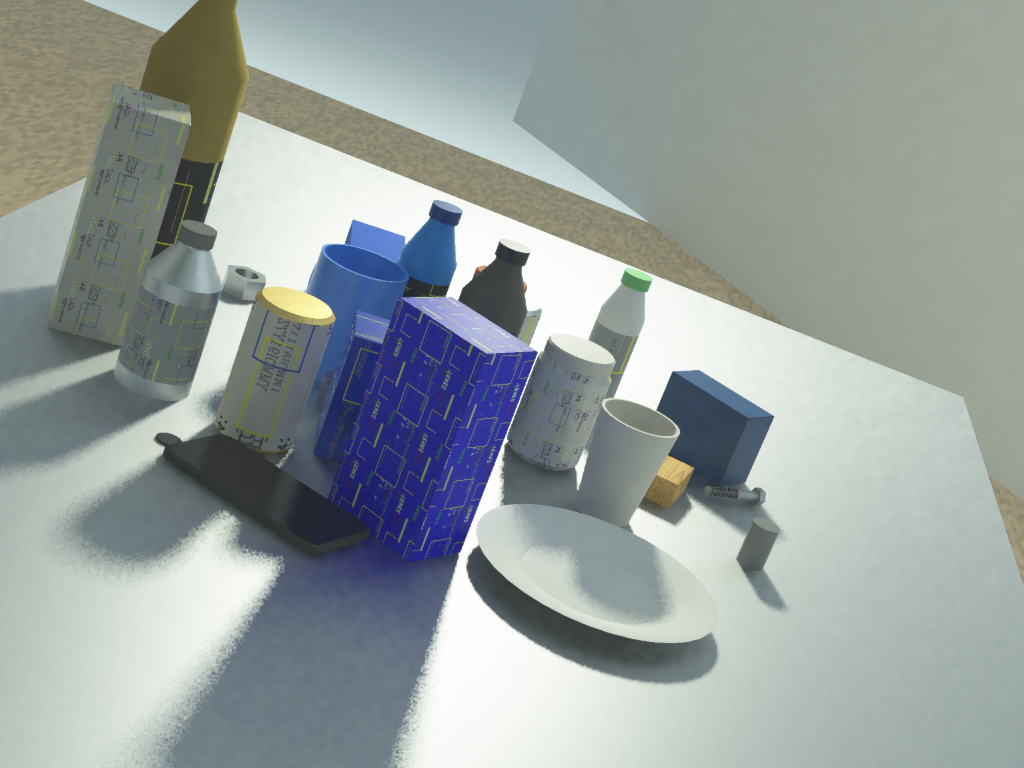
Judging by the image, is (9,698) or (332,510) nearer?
(9,698)

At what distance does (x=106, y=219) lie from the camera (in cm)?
147.2

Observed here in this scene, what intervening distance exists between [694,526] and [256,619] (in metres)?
0.547

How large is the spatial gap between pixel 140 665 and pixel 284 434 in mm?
371

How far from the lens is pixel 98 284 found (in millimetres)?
1493

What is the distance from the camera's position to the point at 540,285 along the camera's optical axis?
84.81 inches

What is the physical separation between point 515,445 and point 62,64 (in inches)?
157.33

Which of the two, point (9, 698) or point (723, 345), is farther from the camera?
point (723, 345)

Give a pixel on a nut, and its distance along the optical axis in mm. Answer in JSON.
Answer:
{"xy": [243, 282], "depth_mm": 1727}

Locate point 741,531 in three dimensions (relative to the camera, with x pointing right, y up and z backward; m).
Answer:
(0.213, -0.137, -1.636)

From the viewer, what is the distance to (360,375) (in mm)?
1430

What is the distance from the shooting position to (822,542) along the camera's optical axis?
66.31 inches

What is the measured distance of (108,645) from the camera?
108.3 centimetres

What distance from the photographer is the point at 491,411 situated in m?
1.315

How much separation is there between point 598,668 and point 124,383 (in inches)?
18.18

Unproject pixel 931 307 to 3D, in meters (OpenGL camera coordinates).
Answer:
(1.177, 0.215, -4.949)

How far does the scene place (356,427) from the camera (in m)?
1.358

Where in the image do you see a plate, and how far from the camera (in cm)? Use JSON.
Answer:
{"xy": [596, 573], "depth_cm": 142.6}

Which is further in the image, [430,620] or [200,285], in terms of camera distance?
[200,285]
